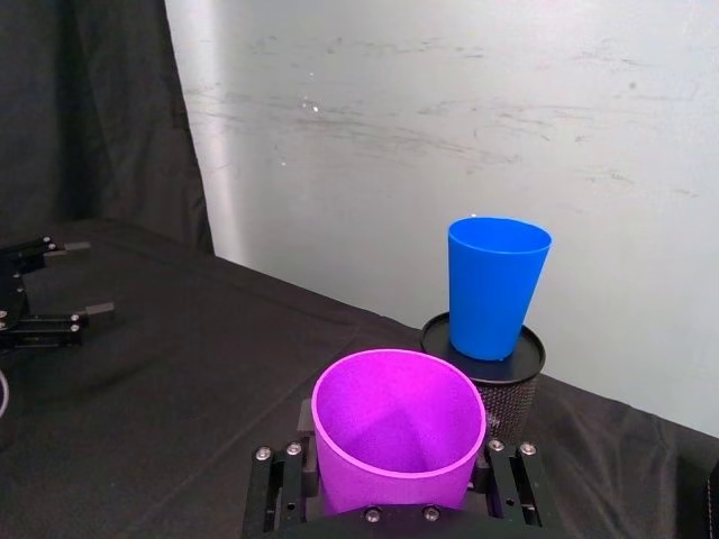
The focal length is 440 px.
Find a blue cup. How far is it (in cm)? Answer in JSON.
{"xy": [498, 253], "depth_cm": 24.8}
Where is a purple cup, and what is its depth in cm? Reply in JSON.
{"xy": [400, 421], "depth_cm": 16.3}
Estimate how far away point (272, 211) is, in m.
0.97
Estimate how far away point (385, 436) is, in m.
0.17
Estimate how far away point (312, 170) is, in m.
0.86
